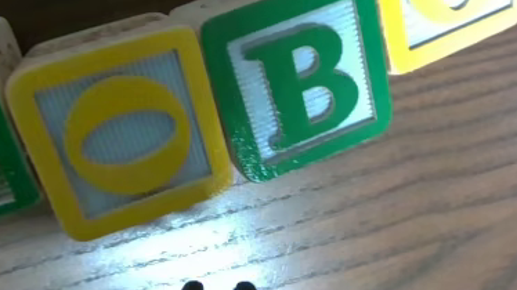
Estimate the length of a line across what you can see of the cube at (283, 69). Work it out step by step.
True size ≈ 3.0 cm
Endpoints: (216, 96), (380, 33)
Apparent size = √((380 − 216)² + (96 − 33)²) = 176 px
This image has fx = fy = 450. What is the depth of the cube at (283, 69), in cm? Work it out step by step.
Distance from the camera = focal length × true size ÷ apparent size = 450 × 3.0 ÷ 176 = 7.7 cm
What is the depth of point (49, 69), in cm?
6.4
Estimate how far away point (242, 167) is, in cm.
7.6
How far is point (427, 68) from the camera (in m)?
0.12
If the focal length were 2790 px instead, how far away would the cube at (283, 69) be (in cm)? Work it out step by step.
Distance from the camera = focal length × true size ÷ apparent size = 2790 × 3.0 ÷ 176 = 47.6 cm
